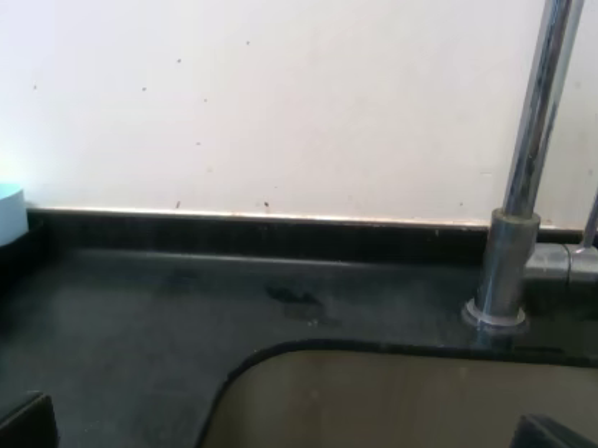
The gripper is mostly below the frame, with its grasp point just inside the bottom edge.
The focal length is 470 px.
Determine how far the end effector tips are from the faucet. I need it in cm. Reply in plain English.
Answer: 34.1cm, roughly.
